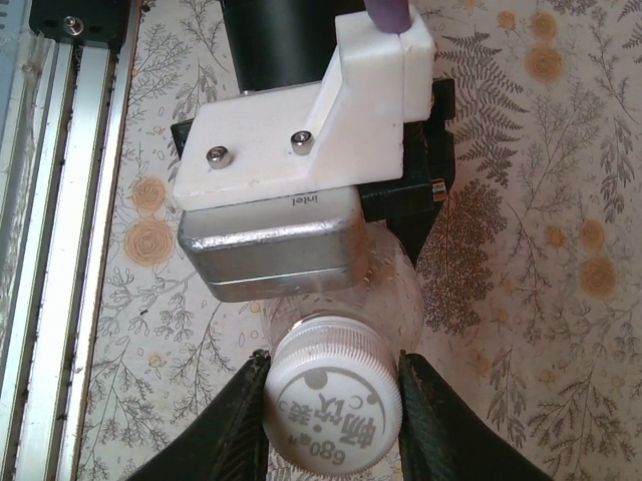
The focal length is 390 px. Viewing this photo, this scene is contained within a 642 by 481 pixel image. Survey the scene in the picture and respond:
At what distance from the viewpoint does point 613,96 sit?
38.9cm

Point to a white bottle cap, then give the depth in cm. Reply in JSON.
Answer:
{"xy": [333, 396], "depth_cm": 8.2}

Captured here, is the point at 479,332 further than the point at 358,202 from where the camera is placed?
Yes

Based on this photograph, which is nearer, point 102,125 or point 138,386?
point 138,386

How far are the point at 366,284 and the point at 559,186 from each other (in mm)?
340

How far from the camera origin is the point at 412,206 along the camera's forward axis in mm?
89

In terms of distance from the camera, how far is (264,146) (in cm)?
9.1

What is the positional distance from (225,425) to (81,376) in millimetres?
302

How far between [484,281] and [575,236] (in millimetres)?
103

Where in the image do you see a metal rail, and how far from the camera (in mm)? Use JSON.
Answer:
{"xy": [40, 251], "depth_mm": 308}

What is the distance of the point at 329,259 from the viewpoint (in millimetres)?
87

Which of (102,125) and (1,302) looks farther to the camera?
(102,125)

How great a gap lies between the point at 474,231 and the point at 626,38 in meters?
0.27

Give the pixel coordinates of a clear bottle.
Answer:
(393, 291)

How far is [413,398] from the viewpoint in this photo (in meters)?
0.07

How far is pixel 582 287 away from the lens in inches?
14.17

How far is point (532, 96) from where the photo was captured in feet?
1.24

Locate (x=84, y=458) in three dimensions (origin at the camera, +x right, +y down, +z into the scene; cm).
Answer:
(-18.2, 16.4, 29.5)

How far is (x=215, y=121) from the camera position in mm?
102

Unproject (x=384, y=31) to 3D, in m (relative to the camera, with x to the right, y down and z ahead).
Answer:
(0.011, -0.037, 0.067)
